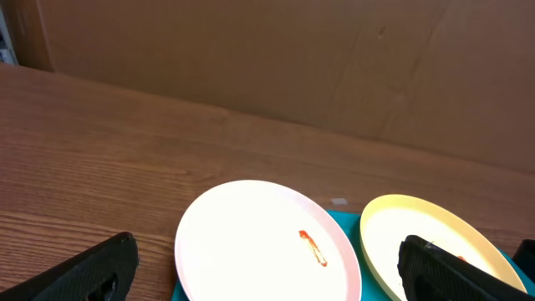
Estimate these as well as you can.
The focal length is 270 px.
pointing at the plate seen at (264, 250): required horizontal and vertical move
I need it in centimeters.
left: 0.4 and down: 14.5
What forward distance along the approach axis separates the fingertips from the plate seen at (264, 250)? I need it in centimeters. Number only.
13.8
